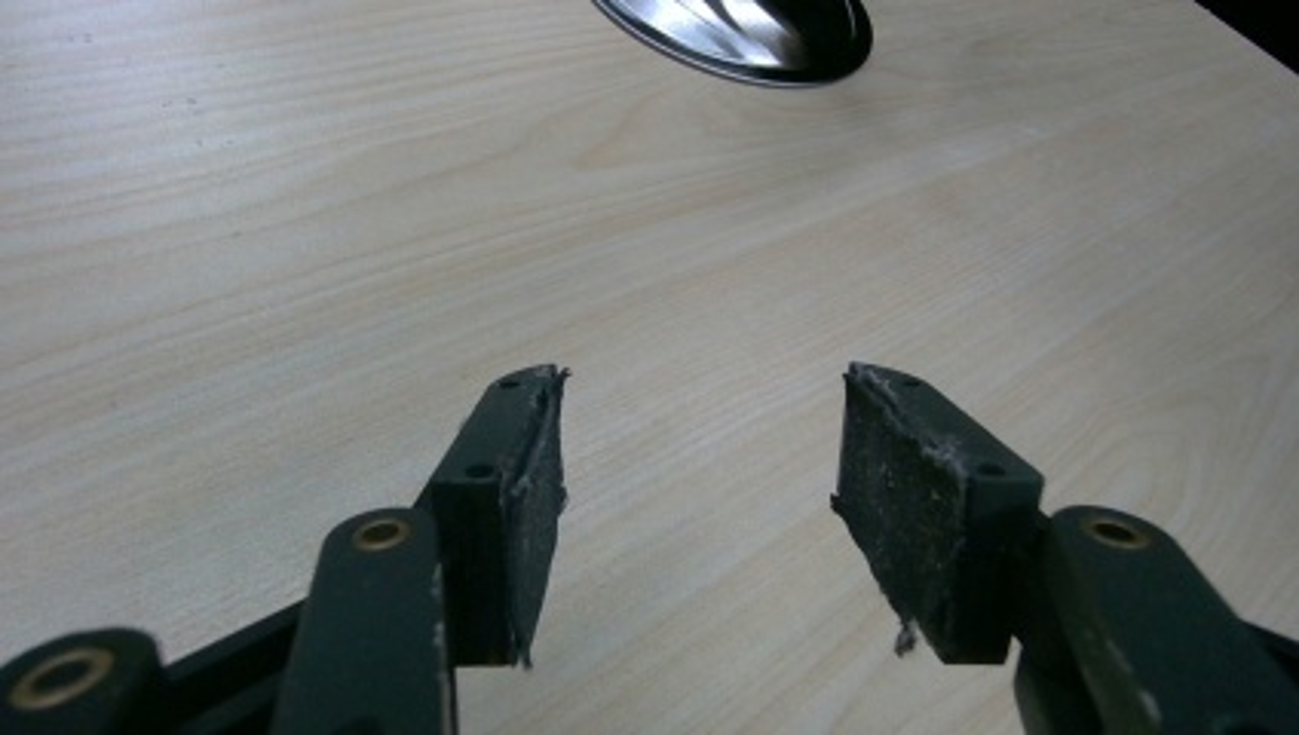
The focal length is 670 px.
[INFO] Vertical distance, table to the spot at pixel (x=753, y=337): 0.0 inches
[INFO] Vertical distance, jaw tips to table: 2.2 inches
